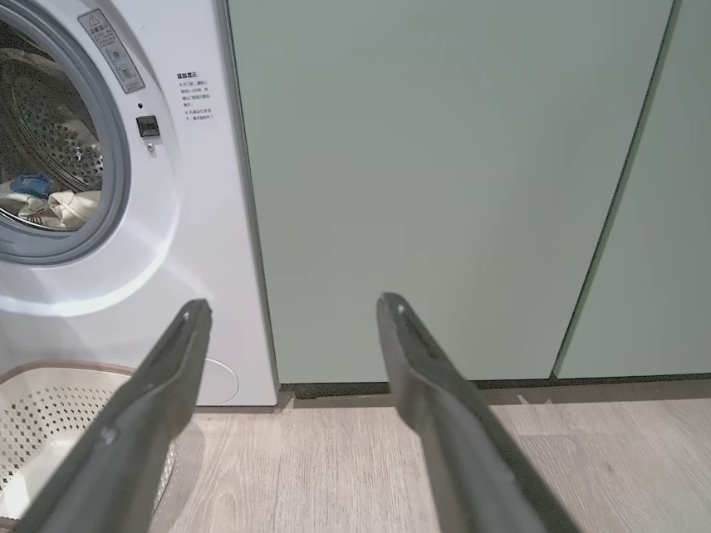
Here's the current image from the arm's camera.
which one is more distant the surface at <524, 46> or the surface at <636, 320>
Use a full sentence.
Of the pair the surface at <524, 46> and the surface at <636, 320>, the one farther out is the surface at <636, 320>.

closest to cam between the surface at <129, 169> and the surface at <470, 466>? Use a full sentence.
Weighing the surface at <129, 169> against the surface at <470, 466> for camera distance, the nearer is the surface at <470, 466>.

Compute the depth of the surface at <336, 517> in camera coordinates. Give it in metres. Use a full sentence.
The distance from the camera to the surface at <336, 517> is 0.56 m.

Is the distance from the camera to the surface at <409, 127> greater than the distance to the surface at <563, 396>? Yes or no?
No.

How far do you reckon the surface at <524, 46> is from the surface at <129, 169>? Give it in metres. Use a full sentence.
The distance of the surface at <524, 46> from the surface at <129, 169> is about 0.45 m.

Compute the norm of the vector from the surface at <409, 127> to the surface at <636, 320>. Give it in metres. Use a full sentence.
The straight-line distance between the surface at <409, 127> and the surface at <636, 320> is 0.45 m.

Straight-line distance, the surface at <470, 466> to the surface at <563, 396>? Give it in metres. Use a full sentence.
Taking depth into account, the surface at <470, 466> and the surface at <563, 396> are 0.81 m apart.

